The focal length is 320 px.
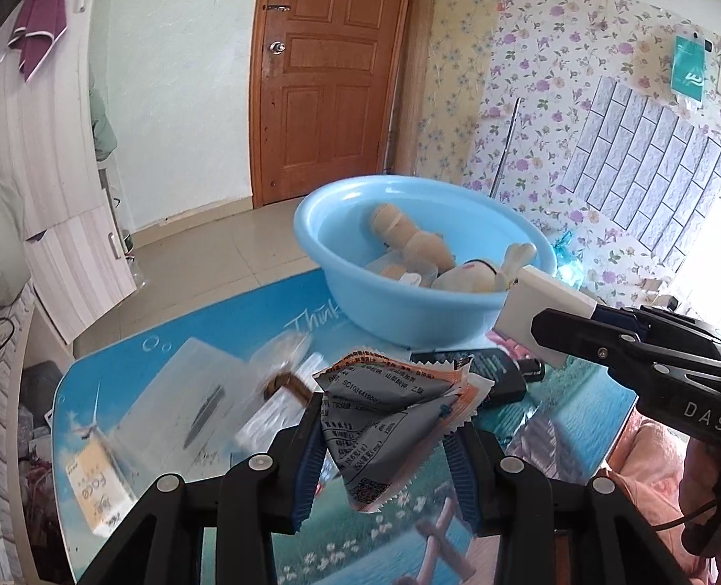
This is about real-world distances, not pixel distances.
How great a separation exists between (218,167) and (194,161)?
5.32 inches

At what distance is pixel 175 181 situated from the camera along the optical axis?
1.310 metres

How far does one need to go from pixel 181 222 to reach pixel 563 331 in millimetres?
1700

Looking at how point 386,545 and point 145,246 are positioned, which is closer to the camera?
point 386,545

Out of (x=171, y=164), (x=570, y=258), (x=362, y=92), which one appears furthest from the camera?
(x=362, y=92)

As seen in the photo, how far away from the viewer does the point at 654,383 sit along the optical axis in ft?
0.246

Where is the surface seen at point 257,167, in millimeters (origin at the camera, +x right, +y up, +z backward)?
(-547, 663, -1541)

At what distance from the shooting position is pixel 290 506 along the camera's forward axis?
6.3 centimetres

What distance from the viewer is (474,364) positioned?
0.247 meters

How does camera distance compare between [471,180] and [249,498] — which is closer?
[249,498]

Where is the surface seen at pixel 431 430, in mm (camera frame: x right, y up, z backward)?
(22, -44, -94)

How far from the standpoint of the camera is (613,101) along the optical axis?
2.655 feet

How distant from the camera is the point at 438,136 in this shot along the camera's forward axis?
1661 millimetres

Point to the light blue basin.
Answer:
(382,304)

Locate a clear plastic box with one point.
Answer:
[194,403]

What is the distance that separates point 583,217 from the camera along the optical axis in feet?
3.723

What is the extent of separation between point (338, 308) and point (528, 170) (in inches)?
54.89

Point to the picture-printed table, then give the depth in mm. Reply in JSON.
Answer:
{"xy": [361, 560], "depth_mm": 145}

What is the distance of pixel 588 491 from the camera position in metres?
0.054

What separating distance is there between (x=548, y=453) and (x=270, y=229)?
1.509 metres
